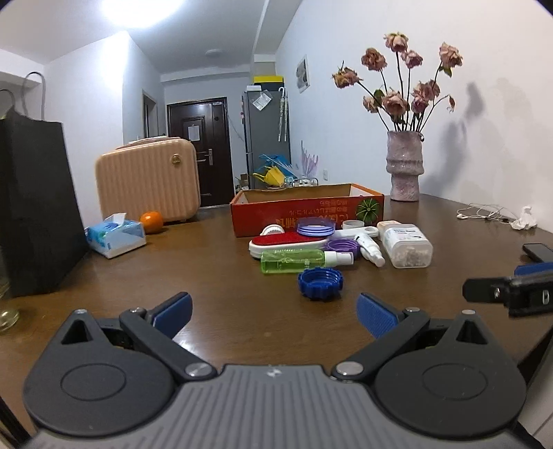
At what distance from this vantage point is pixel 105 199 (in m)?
0.623

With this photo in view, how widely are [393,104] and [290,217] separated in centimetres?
43.6

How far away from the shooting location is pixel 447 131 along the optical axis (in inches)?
29.89

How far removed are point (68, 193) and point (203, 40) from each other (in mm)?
3622

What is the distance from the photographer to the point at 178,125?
14.680ft

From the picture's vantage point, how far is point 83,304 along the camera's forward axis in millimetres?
284

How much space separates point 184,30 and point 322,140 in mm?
2451

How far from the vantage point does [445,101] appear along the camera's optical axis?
724 mm

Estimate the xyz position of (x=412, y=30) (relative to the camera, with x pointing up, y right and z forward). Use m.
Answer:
(0.870, 0.597, 0.747)

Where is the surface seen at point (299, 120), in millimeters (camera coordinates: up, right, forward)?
(1223, 271, 2704)

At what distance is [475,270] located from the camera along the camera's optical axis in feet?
0.986

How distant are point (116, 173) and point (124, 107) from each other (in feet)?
8.334

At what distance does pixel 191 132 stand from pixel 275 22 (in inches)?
110.79

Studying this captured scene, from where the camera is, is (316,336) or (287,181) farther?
(287,181)

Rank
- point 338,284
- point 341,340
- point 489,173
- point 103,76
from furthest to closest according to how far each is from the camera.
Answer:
1. point 103,76
2. point 489,173
3. point 338,284
4. point 341,340

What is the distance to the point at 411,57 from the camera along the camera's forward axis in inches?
20.77

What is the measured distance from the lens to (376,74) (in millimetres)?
1136

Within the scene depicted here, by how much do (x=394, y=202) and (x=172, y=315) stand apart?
2.735ft

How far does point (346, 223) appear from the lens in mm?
508

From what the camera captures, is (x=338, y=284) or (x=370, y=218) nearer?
(x=338, y=284)

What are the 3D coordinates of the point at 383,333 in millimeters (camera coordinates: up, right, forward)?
(-46, 48, 101)

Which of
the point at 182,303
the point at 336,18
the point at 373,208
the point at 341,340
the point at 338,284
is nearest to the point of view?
the point at 182,303

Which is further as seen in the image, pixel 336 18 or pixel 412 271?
pixel 336 18
